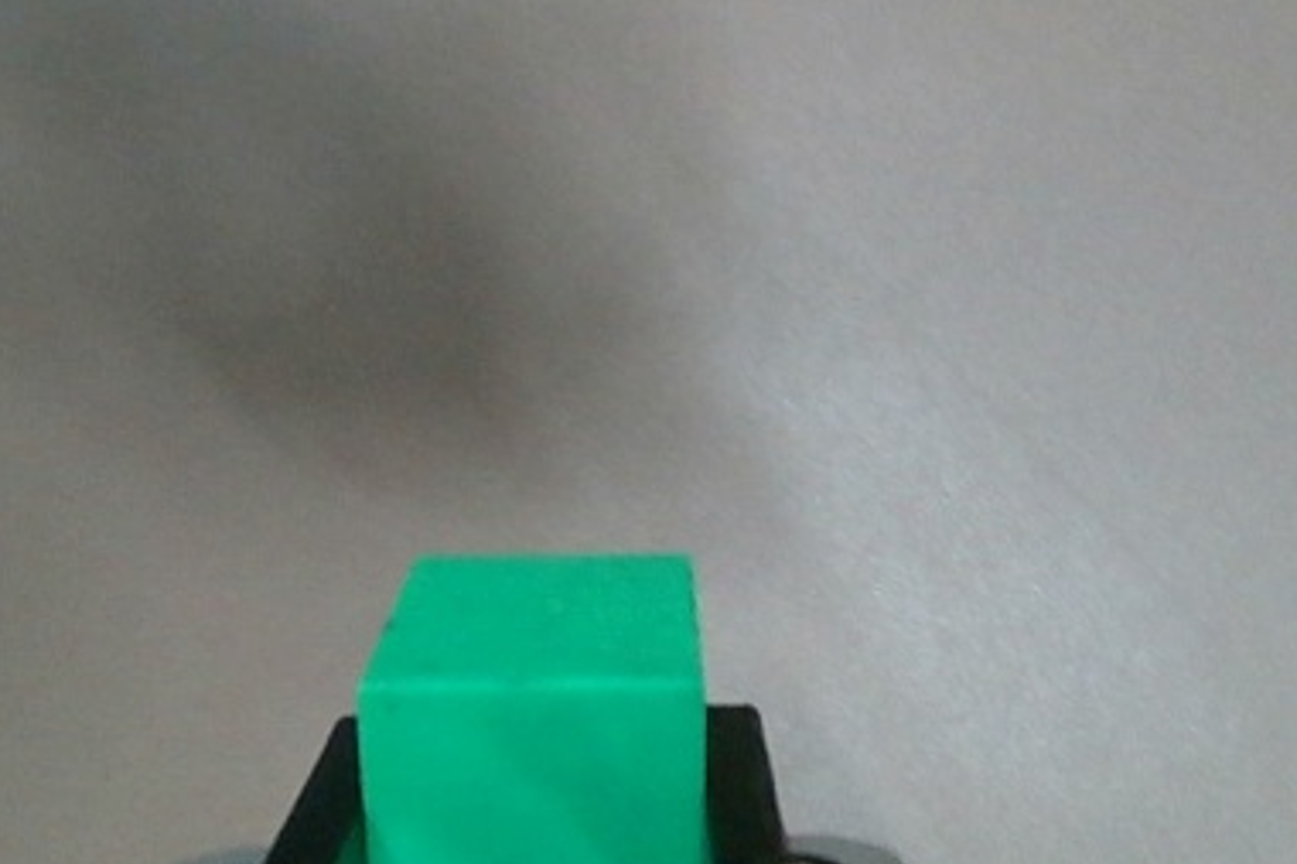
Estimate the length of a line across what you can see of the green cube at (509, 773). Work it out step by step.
Actual span ≈ 3.4 cm
Edges: (363, 773), (704, 773)
Span in pixels = 704 - 363 = 341 px
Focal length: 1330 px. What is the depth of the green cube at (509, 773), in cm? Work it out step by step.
Depth = focal length × actual span / span in pixels = 1330 × 3.4 / 341 = 13.3 cm
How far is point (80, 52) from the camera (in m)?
0.242
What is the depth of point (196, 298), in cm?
24.5
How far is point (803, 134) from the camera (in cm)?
24.6
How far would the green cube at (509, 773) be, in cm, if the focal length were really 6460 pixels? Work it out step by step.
Depth = focal length × actual span / span in pixels = 6460 × 3.4 / 341 = 64.4 cm
